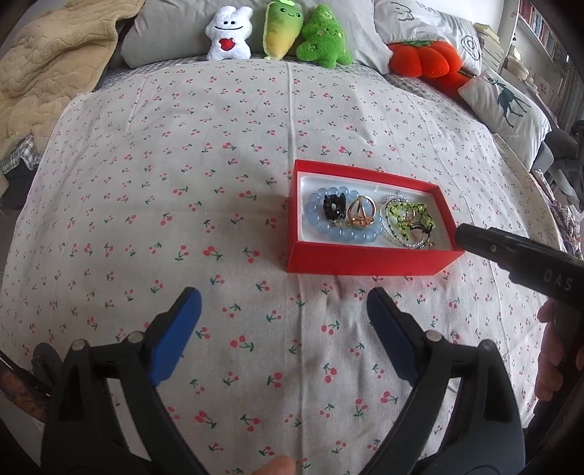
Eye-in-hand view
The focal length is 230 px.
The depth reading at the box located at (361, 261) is 18.7 centimeters.
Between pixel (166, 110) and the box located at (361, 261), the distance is 37.7 centimeters.
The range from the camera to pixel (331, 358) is 17.0 centimeters.
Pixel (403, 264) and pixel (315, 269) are 8.6 centimeters apart.
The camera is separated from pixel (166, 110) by 29.6 centimeters.
